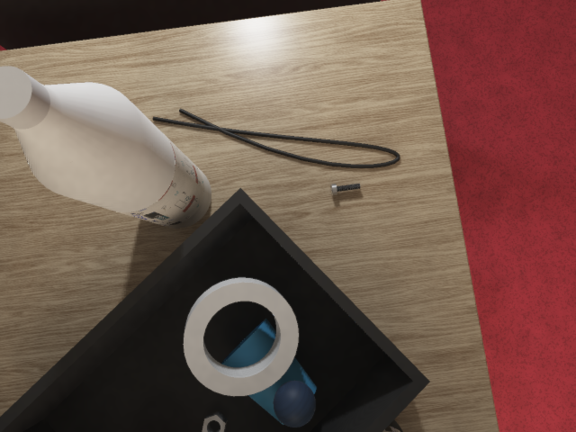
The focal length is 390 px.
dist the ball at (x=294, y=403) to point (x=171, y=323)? 20 centimetres.
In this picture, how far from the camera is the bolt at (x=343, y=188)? 50 centimetres.
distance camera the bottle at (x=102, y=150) 26 centimetres.
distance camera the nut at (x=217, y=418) 47 centimetres.
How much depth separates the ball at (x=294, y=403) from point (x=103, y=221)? 14 centimetres.
